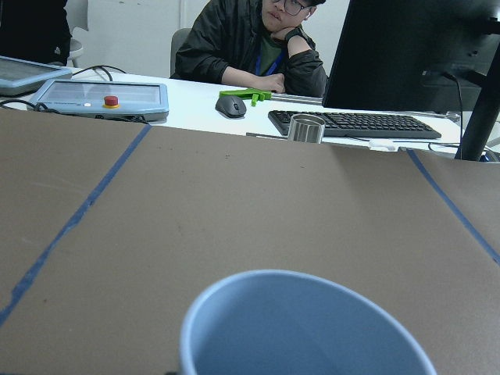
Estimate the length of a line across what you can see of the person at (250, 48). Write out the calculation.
Physical size ≈ 46.4 cm
Endpoints: (179, 48), (315, 48)
Size in pixels = 315 − 179 = 136 px
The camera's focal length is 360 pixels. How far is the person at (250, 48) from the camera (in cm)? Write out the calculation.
Distance = focal length × physical size ÷ size in pixels = 360 × 46.4 ÷ 136 = 122.8 cm
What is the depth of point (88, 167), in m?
0.417
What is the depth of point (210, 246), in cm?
32.1
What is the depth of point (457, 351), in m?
0.253
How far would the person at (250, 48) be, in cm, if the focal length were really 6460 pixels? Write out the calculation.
Distance = focal length × physical size ÷ size in pixels = 6460 × 46.4 ÷ 136 = 2204.0 cm
